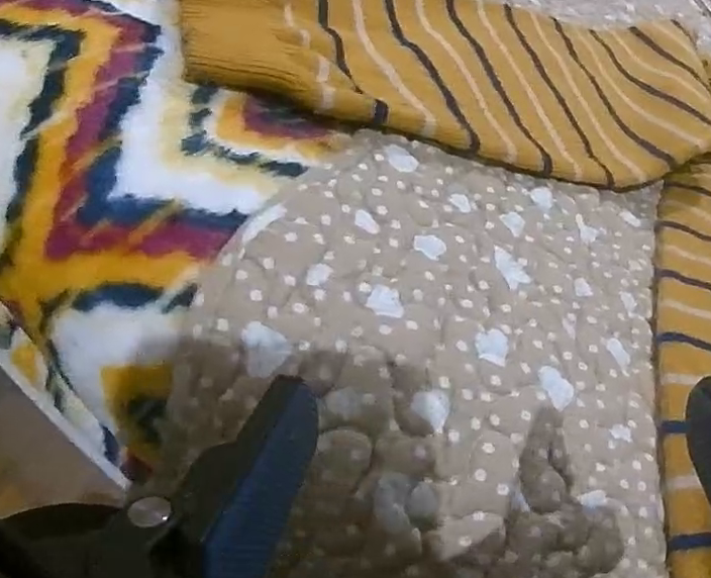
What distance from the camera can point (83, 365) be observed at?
0.172 m

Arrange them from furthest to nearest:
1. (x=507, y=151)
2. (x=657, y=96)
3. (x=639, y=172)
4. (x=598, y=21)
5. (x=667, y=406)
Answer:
(x=598, y=21) → (x=657, y=96) → (x=639, y=172) → (x=507, y=151) → (x=667, y=406)

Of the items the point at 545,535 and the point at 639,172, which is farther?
the point at 639,172

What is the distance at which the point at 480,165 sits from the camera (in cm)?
24.8

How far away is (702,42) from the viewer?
503 mm

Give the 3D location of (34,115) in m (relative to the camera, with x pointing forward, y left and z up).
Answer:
(0.174, 0.104, 0.050)

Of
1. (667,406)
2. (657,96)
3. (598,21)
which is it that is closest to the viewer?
(667,406)

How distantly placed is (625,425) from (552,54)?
0.220 m

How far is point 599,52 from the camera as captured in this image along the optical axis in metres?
0.346

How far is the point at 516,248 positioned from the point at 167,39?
15.6 centimetres

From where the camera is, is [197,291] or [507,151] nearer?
[197,291]

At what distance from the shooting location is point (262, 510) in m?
0.092

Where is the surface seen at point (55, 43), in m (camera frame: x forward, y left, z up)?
(0.185, 0.107, 0.078)

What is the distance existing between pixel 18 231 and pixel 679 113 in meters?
0.322

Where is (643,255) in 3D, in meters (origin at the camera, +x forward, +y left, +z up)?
(0.265, -0.132, 0.014)

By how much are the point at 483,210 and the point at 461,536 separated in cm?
12.3

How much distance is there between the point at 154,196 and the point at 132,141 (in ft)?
0.066

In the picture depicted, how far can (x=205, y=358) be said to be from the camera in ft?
0.564

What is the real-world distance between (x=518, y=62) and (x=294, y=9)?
0.121 m

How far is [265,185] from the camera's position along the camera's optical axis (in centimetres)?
19.9

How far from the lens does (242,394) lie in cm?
16.9

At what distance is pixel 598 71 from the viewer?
33.2cm
